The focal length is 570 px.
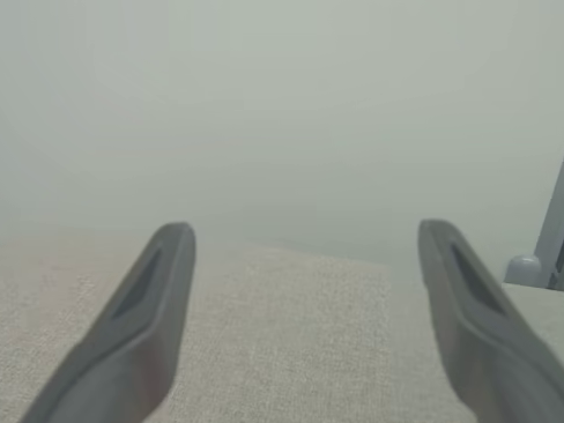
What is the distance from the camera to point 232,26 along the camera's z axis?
2.106 ft

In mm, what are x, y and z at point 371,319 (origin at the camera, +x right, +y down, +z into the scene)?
(58, 70, 365)

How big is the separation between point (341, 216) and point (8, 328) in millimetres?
450

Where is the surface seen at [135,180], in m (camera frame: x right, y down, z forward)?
(-0.195, -0.041, 0.773)

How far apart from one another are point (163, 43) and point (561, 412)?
67.0 cm

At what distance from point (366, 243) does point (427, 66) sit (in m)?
0.240

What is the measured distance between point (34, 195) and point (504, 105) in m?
0.644

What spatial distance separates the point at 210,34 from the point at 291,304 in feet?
1.289

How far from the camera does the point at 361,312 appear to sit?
37.3 cm

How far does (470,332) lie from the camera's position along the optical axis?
0.077 metres

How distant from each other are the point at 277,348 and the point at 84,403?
0.271m

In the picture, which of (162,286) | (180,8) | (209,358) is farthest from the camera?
(180,8)

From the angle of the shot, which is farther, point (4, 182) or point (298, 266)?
point (4, 182)

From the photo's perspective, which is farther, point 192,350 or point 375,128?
point 375,128

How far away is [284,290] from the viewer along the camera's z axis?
39.3 cm

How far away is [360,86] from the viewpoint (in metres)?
0.638

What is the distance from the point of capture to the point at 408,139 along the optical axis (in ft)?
2.144

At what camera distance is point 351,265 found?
43.4 cm

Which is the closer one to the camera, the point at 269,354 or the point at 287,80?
the point at 269,354

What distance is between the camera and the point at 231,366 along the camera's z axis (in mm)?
318

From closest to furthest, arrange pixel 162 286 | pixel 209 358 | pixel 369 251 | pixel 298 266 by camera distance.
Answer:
1. pixel 162 286
2. pixel 209 358
3. pixel 298 266
4. pixel 369 251

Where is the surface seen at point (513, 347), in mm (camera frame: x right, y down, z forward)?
(30, 18, 73)

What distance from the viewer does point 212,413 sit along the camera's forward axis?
28.8cm
